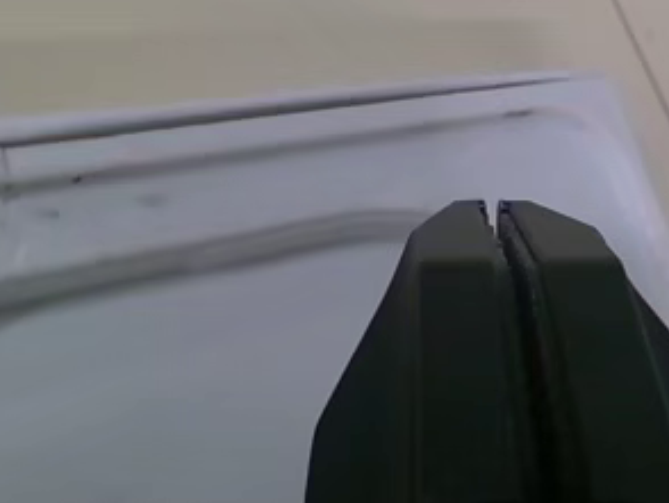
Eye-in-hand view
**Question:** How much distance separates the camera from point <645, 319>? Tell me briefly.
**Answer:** Relative to the camera, point <645, 319> sits at a depth of 0.071 metres.

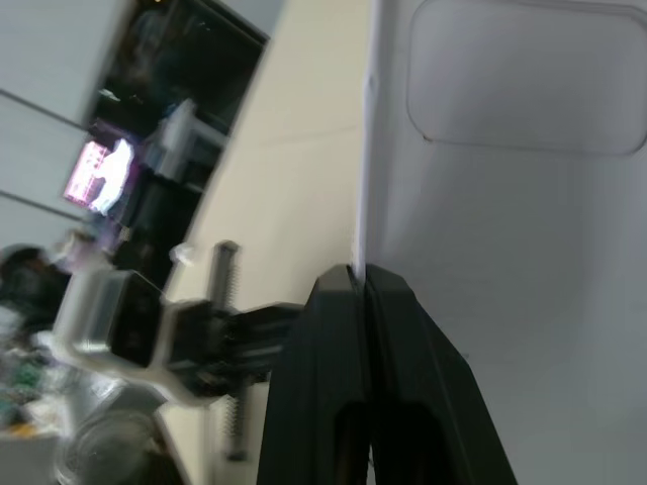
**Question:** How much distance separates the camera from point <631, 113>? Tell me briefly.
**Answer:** Relative to the camera, point <631, 113> sits at a depth of 0.131 metres.

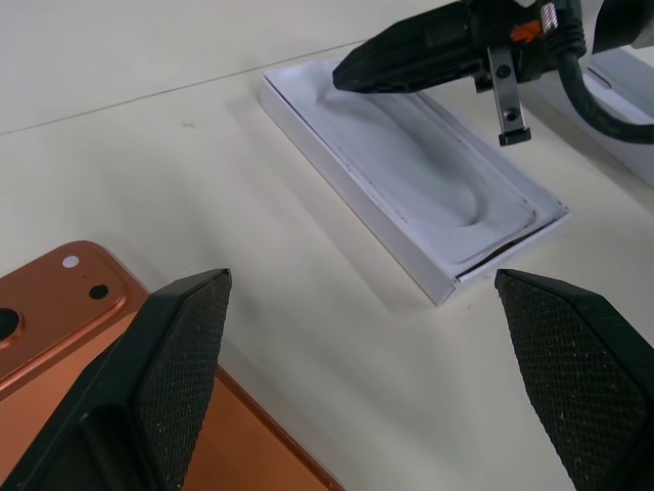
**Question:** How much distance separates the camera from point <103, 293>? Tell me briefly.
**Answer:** Relative to the camera, point <103, 293> sits at a depth of 0.160 metres.

